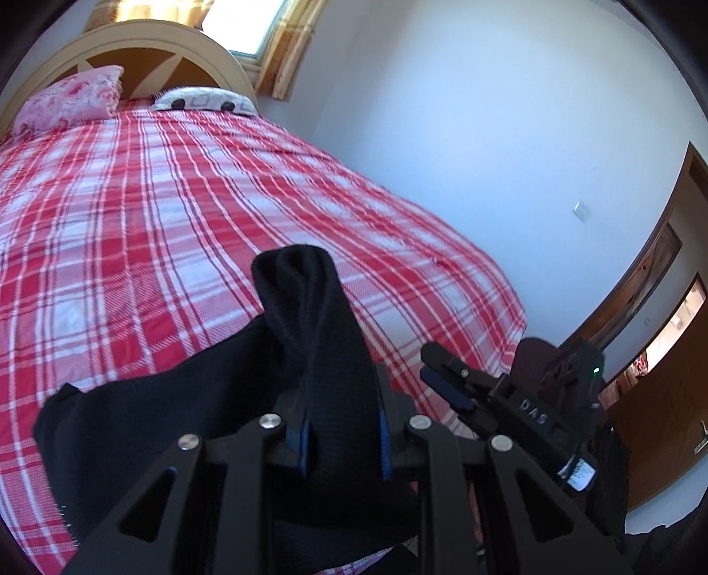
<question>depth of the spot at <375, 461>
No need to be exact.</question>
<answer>Its depth is about 0.08 m.</answer>
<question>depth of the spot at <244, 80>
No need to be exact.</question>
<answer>Its depth is about 1.22 m.</answer>
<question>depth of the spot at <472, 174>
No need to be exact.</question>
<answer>Its depth is about 1.34 m.</answer>
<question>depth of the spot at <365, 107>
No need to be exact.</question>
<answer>Its depth is about 1.64 m.</answer>
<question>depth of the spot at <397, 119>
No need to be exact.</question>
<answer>Its depth is about 1.53 m.</answer>
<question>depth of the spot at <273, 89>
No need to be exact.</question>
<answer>Its depth is about 1.37 m.</answer>
